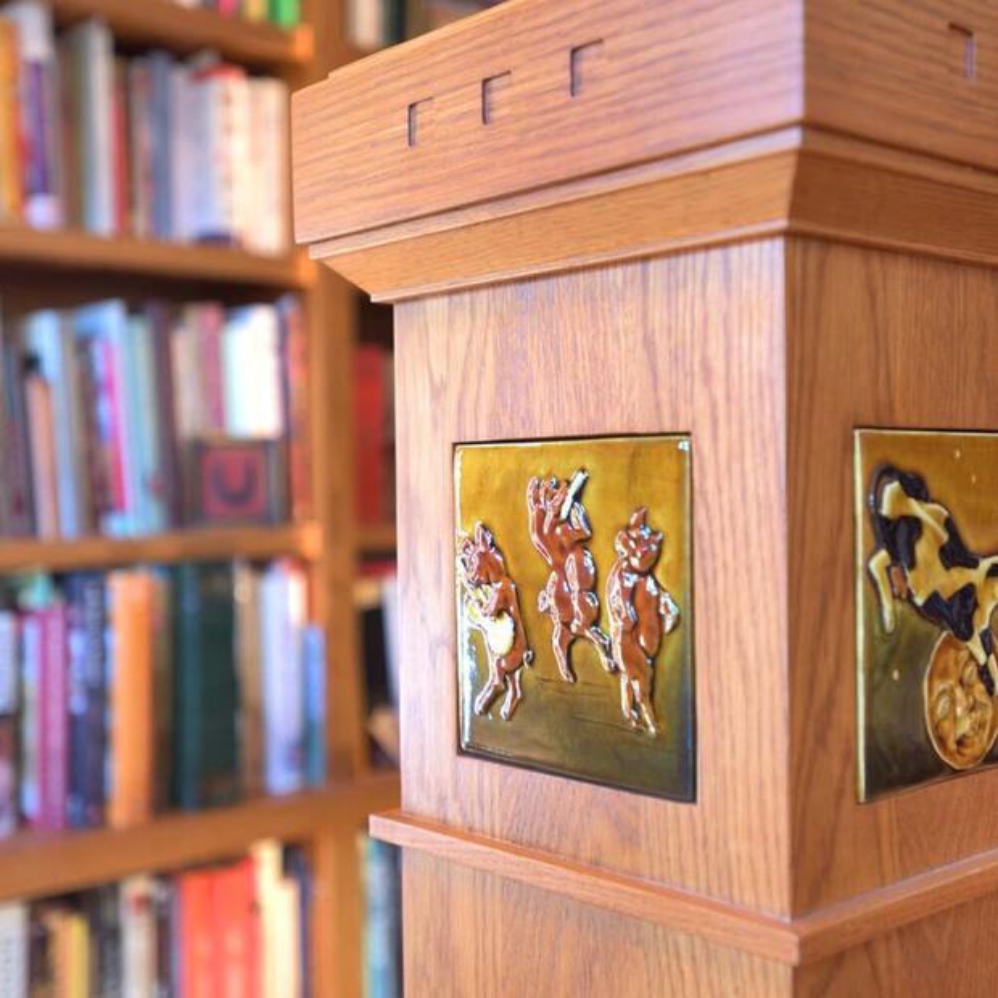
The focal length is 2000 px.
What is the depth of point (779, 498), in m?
0.987
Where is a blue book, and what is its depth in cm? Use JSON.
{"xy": [86, 697], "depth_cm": 188.4}
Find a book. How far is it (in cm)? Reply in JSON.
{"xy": [131, 696], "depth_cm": 190.2}
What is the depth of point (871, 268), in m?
1.009
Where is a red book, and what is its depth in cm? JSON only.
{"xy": [53, 721], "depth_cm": 187.4}
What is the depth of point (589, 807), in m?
1.040
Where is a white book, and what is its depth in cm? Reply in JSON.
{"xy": [284, 676], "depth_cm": 204.0}
